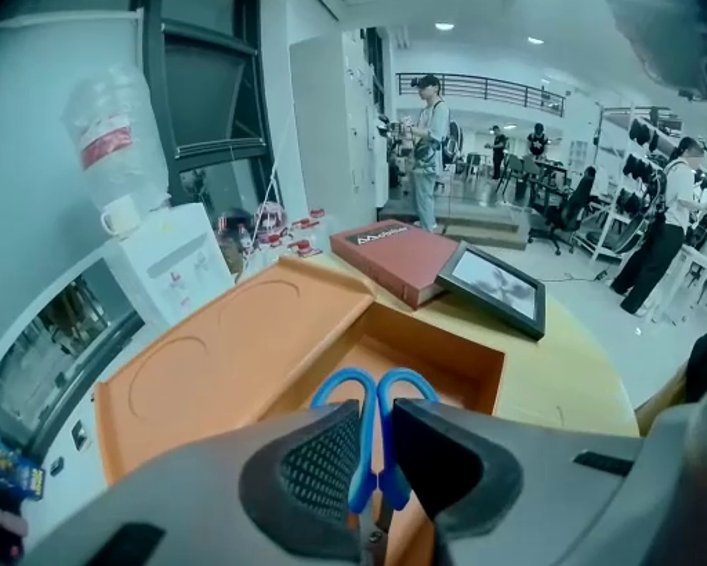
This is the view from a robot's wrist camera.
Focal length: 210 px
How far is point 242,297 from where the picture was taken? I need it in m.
0.20m
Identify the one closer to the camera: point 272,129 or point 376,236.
point 376,236
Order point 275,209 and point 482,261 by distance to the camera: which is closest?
point 482,261
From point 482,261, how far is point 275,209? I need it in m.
1.50m
